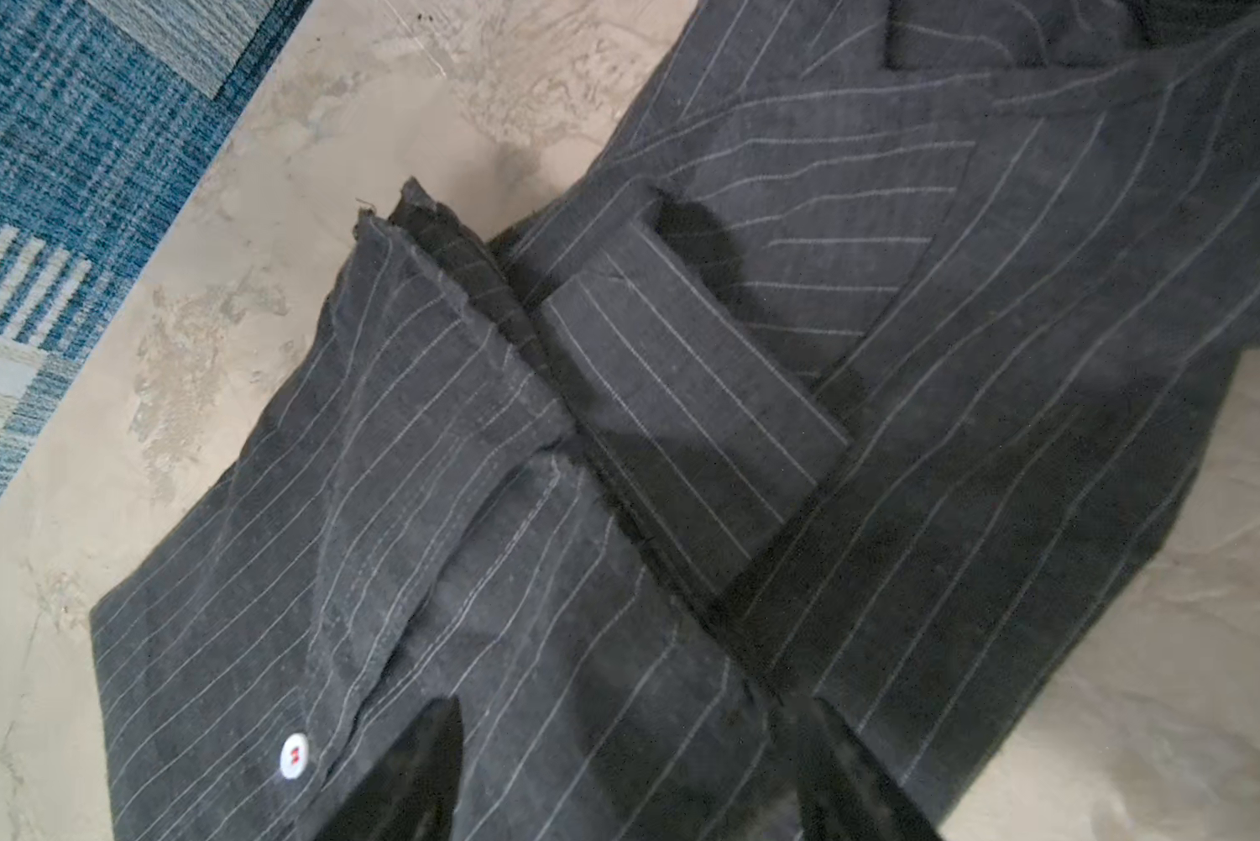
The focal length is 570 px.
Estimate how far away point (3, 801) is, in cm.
27.4
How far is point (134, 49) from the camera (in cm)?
38.3
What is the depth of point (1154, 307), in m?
0.125
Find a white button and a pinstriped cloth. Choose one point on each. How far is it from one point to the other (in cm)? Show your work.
White button: at (296, 749), depth: about 17.4 cm
Pinstriped cloth: at (789, 430), depth: about 13.9 cm
Gap across the image: about 16.9 cm
Depth gap = 17.4 - 13.9 = 3.5 cm
Distance = sqrt(gap across the image^2 + depth gap^2) = sqrt(16.9^2 + 3.5^2) = 17.3 cm
